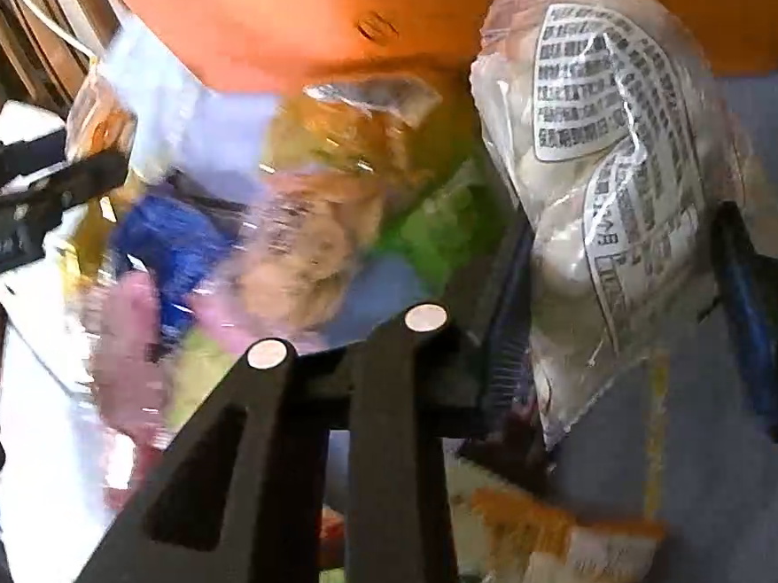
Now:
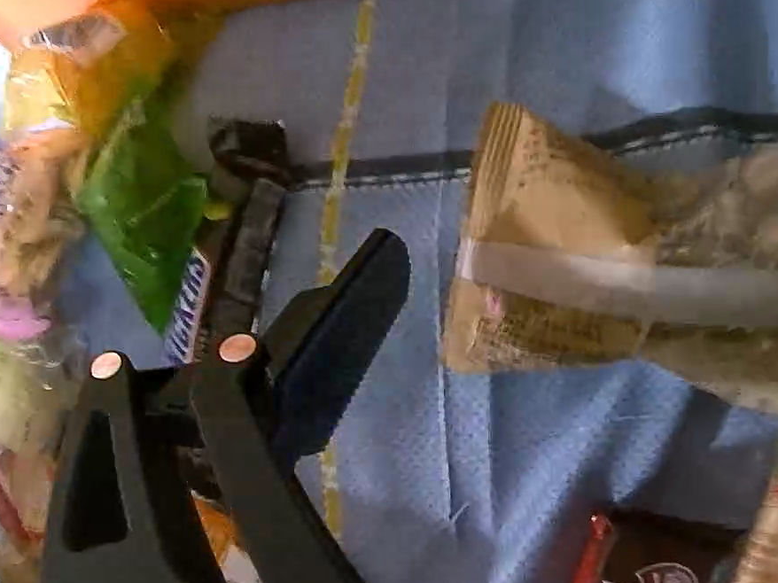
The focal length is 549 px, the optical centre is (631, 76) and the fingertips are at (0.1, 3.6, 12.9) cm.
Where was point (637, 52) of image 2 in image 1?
out of view
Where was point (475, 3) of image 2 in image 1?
[766, 98]
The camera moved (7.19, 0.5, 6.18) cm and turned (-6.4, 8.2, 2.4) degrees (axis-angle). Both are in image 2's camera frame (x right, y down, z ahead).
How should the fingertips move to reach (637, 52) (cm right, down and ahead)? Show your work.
Match in image 1: out of view, so can't triangulate
Depth by eye ≈ 15.9 cm
Right of the camera = (x − centre x) × depth / focal length = (637 − 631) × 15.9 / 549 = 0.2 cm
Down from the camera = (y − centre y) × depth / focal length = (52 − 76) × 15.9 / 549 = -0.7 cm
Offset = (right, down, depth) − fingertips = (0.2, -0.7, 15.9) − (0.1, 3.6, 12.9) = (0.1, -4.3, 3.0) cm
Would the fingertips close on that exact spot? no
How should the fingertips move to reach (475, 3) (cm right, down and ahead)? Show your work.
Match in image 1: (766, 98)
Lens distortion: small
Without the rotation = (766, 98) rotated by (6.4, -8.2, -2.4) degrees = (685, 33)
Shift in x = 685 − 475 = 210 px
Pixels from centre = 685 − 631 = 54 px
Depth = (focal length × move right − pixels from centre × move ahead) / shift = (549 × 7.19 − 54 × 6.18) / 210 = (3947.31 − 333.72) / 210 = 3613.59 / 210 = 17.2 cm
Right of the camera ≈ -5.1 cm
Down from the camera ≈ -2.4 cm
Offset = (right, down, depth) − fingertips = (-5.1, -2.4, 17.2) − (0.1, 3.6, 12.9) = (-5.2, -6.0, 4.3) cm
Would the fingertips close on that exact spot? no
